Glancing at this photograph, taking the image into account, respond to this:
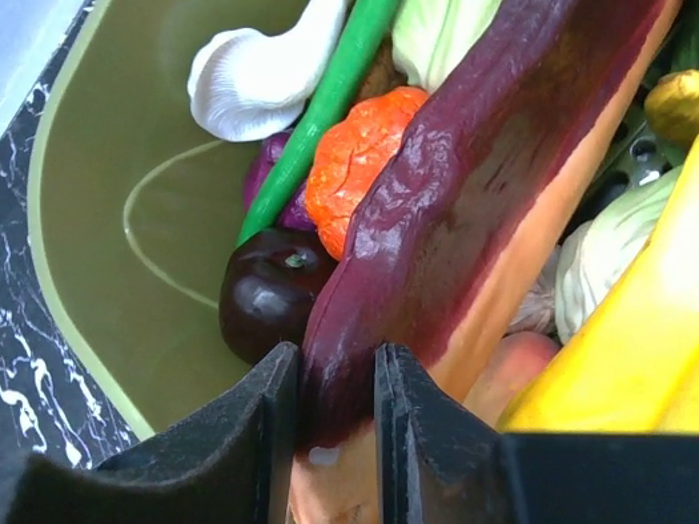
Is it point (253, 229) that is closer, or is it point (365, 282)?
point (365, 282)

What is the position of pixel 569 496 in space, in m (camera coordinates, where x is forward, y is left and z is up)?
(0.031, -0.012, -0.013)

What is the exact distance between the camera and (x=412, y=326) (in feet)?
0.47

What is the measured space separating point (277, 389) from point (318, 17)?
18.8 centimetres

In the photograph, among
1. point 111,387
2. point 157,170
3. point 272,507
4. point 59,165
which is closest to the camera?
point 272,507

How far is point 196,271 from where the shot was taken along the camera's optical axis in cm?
28.6

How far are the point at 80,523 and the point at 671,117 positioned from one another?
22.1cm

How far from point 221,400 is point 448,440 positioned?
1.66 inches

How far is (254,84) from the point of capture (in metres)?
0.25

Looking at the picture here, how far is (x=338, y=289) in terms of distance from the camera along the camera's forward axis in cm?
13.6

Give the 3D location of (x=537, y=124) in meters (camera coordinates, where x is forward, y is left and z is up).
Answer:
(0.146, -0.048, 0.035)

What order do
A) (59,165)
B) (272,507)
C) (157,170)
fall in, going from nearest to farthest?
(272,507) → (59,165) → (157,170)

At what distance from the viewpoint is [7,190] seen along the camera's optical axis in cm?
50.6

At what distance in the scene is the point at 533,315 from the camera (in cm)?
23.9

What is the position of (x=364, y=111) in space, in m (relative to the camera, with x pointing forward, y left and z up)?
(0.232, -0.006, 0.060)

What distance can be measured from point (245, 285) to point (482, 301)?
119 mm

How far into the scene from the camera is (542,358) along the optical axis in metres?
0.22

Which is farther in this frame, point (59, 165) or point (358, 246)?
point (59, 165)

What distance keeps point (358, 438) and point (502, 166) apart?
0.08 m

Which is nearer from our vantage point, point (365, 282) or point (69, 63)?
point (365, 282)

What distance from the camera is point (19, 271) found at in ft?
1.63

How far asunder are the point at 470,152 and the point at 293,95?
138 millimetres

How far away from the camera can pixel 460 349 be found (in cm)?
16.1
